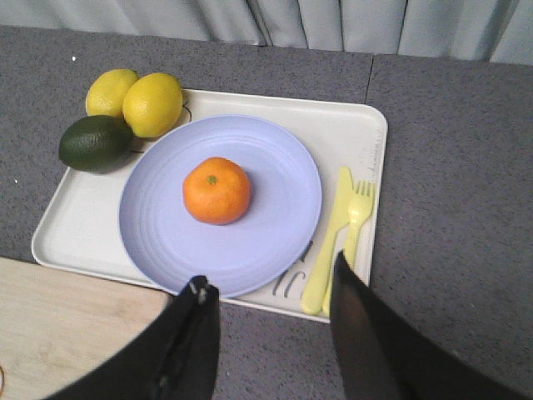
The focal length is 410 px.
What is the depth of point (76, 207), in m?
0.498
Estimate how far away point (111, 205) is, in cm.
49.3
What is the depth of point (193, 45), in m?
0.599
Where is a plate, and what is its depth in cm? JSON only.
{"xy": [241, 254], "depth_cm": 44.3}
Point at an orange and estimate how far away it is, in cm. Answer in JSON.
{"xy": [217, 187], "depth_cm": 41.2}
